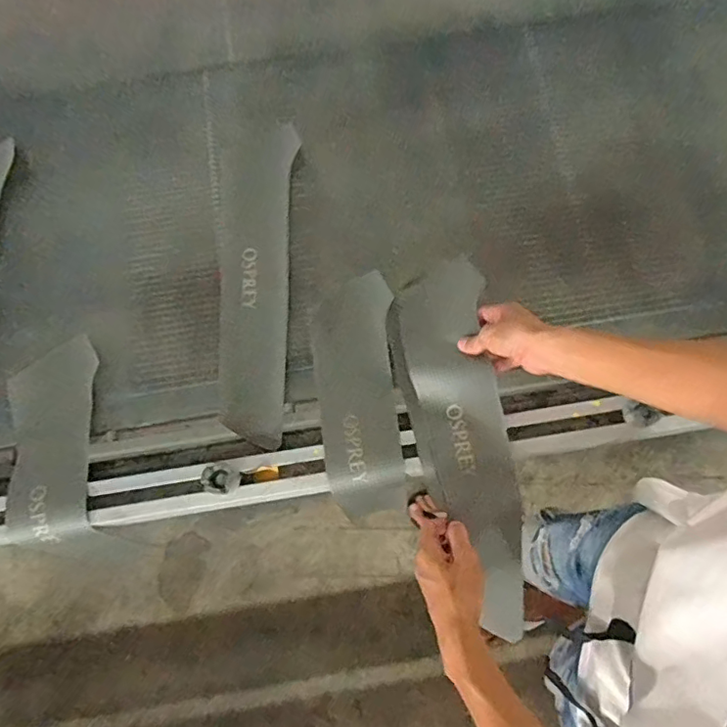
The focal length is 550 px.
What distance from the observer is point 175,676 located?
1285mm

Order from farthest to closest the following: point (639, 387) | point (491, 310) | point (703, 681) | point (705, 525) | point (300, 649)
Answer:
1. point (300, 649)
2. point (491, 310)
3. point (639, 387)
4. point (705, 525)
5. point (703, 681)

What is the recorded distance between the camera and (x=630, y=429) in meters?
0.628

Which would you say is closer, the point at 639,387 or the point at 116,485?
the point at 639,387

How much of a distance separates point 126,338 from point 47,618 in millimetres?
1009

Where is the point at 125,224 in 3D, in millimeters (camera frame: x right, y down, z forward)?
(-323, -187, 792)

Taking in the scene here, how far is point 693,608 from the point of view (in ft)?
1.242

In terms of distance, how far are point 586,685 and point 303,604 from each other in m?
0.896

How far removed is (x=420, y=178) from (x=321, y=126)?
0.166 metres

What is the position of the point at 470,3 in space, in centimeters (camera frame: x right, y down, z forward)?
(17.3, -57.0, 90.6)

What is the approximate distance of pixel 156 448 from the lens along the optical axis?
689 mm

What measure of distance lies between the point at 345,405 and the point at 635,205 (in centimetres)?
50.6

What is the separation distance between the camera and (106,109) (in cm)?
85.2

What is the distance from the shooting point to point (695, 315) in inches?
28.04

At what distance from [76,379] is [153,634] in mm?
883

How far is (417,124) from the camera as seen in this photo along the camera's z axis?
0.822m

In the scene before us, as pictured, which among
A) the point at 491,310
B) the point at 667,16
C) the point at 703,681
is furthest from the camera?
the point at 667,16

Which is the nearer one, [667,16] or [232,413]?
[232,413]

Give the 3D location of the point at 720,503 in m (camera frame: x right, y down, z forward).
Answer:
(0.304, 0.119, 0.437)

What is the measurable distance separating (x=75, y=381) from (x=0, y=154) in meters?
0.360

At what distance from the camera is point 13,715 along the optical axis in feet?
4.249

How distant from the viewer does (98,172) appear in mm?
807
